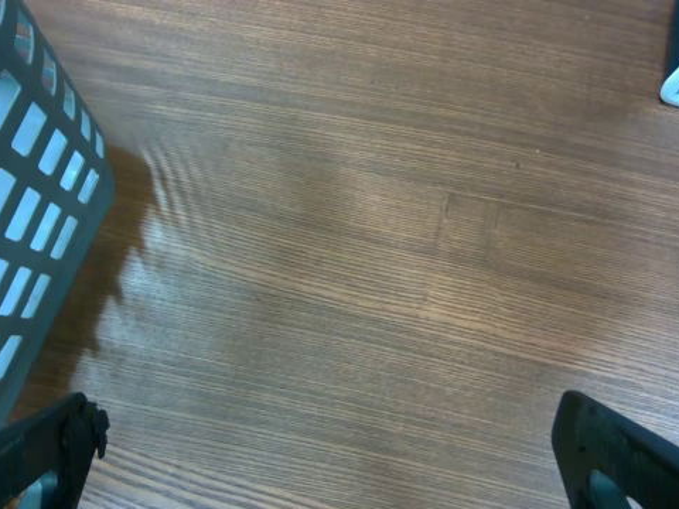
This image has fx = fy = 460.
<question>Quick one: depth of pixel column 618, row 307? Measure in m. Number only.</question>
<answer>0.317</answer>
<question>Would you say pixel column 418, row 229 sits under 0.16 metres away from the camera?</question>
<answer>no</answer>
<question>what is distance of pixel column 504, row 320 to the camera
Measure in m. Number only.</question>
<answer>0.311</answer>
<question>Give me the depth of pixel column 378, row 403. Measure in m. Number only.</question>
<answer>0.294</answer>
